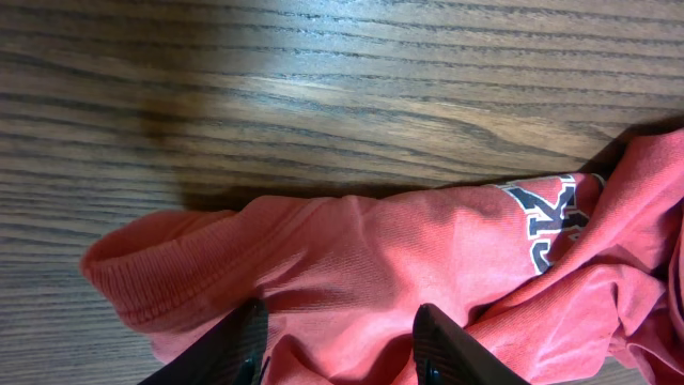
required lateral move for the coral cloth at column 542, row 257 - Right
